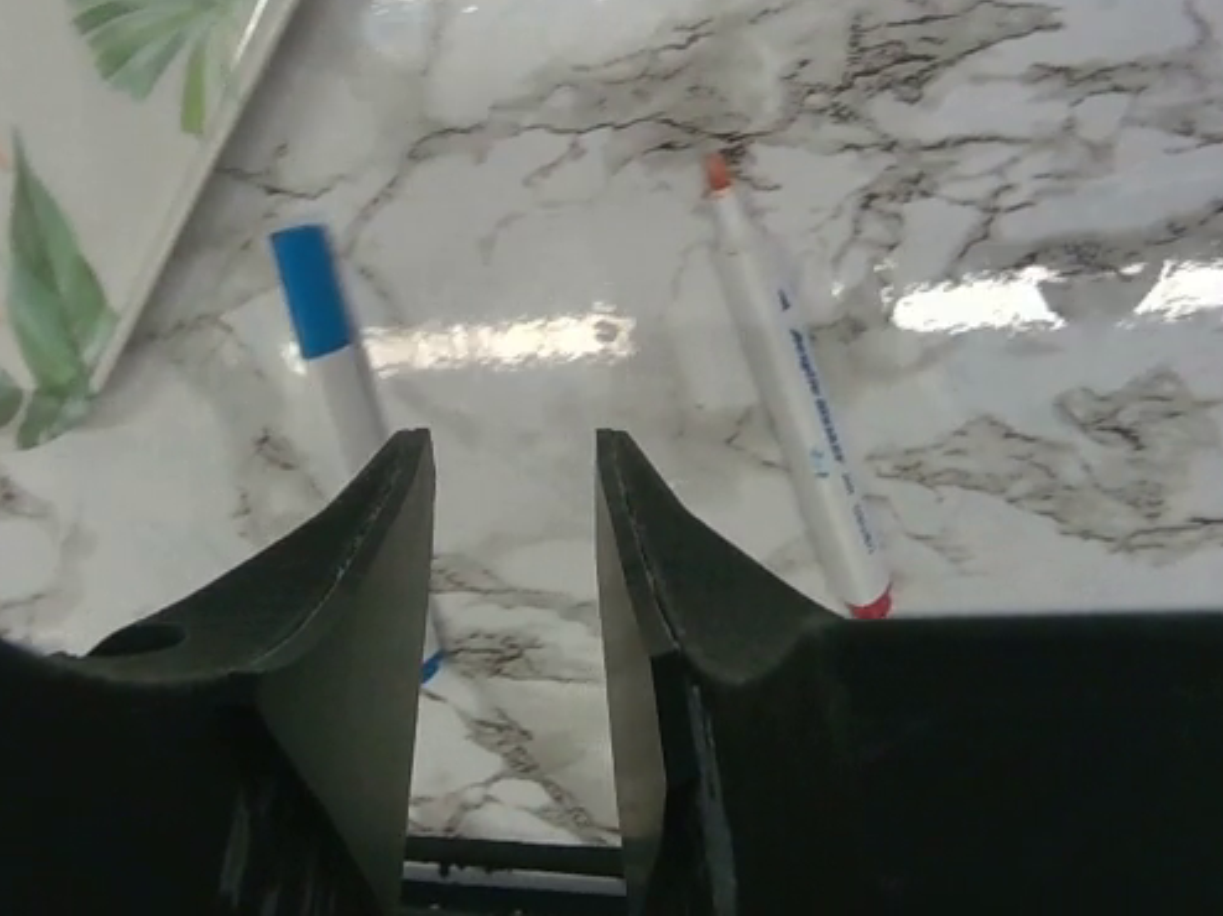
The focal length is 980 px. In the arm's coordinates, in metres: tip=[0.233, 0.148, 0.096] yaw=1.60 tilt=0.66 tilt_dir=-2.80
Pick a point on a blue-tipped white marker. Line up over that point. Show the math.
Blue-tipped white marker: pixel (303, 248)
Going straight down, the gripper lands at: (608, 330)
Error right in the image ≈ -0.071 m
Error up in the image ≈ 0.018 m
Image right, in the arm's axes = (cos(yaw), sin(yaw)) = (cos(1.60), sin(1.60)) = (-0.029, 1.000)
Image up, in the arm's axes = (-sin(yaw), cos(yaw)) = (-1.000, -0.029)
Move = error right × image right + error up × image up = -0.071 × (-0.029, 1.000) + 0.018 × (-1.000, -0.029) = (-0.016, -0.072) m
New position = tip + move = (0.233, 0.148) + (-0.016, -0.072) = (0.217, 0.076) m
Distance to move = √((-0.016)² + (-0.072)²) = 0.074 m
Lined up already (within 0.02 m)? 0.074 ≥ 0.02, so no
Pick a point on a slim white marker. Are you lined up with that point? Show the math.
Slim white marker: pixel (776, 345)
Going straight down, the gripper lands at: (608, 330)
Error right in the image ≈ 0.038 m
Error up in the image ≈ -0.002 m
Image right, in the arm's axes = (cos(yaw), sin(yaw)) = (cos(1.60), sin(1.60)) = (-0.029, 1.000)
Image up, in the arm's axes = (-sin(yaw), cos(yaw)) = (-1.000, -0.029)
Move = error right × image right + error up × image up = 0.038 × (-0.029, 1.000) + (-0.002) × (-1.000, -0.029) = (0.001, 0.038) m
New position = tip + move = (0.233, 0.148) + (0.001, 0.038) = (0.234, 0.186) m
Distance to move = √(0.001² + 0.038²) = 0.038 m
Lined up (within 0.02 m)? 0.038 ≥ 0.02, so no
